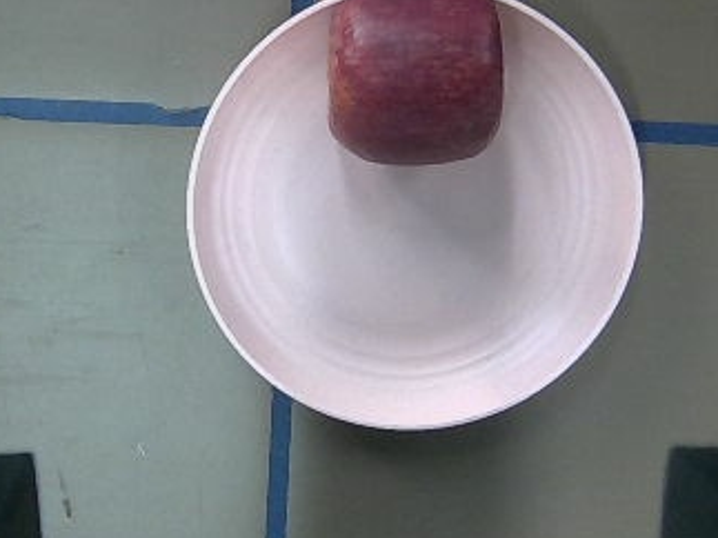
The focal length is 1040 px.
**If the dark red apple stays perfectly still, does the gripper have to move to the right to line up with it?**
Yes

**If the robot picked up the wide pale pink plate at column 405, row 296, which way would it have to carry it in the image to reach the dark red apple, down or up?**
Up

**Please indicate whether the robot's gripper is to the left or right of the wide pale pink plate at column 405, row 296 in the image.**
Left

